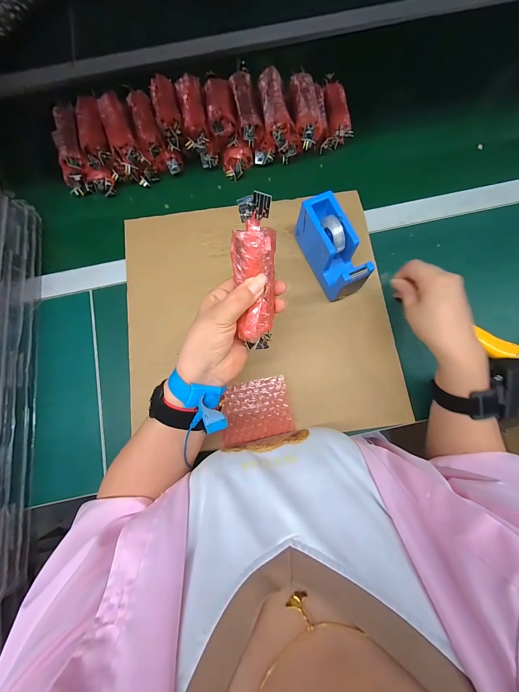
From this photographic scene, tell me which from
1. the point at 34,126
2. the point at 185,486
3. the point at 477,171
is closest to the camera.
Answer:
the point at 185,486

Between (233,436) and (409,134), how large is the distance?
1.15 metres

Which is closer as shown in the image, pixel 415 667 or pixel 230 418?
pixel 415 667

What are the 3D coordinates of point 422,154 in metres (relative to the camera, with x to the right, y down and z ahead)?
(0.560, -0.656, 0.916)

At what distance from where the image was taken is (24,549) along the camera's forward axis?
0.36 metres

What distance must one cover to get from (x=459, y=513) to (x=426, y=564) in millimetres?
39

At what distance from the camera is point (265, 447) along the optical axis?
28.4 centimetres

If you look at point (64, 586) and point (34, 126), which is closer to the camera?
point (64, 586)

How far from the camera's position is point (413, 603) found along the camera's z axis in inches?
6.06

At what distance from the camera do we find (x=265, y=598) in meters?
0.17

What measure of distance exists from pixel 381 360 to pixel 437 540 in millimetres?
262

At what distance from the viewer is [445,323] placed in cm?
29.8

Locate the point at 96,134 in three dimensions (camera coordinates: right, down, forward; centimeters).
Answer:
(-25.8, -33.6, 43.1)

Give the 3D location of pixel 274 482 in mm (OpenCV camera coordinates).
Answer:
(13, 120, 239)

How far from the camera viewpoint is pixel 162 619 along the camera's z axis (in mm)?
162

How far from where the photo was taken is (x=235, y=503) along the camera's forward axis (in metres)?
0.22

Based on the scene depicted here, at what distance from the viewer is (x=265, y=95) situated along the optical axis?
42.2cm

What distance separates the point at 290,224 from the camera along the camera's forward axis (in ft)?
1.44

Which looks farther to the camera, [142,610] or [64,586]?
[64,586]

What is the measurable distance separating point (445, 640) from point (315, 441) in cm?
14.8

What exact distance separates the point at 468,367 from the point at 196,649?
1.078 ft

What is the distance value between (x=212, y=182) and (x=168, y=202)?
0.10 meters

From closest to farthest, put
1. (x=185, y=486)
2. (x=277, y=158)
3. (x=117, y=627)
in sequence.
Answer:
1. (x=117, y=627)
2. (x=185, y=486)
3. (x=277, y=158)
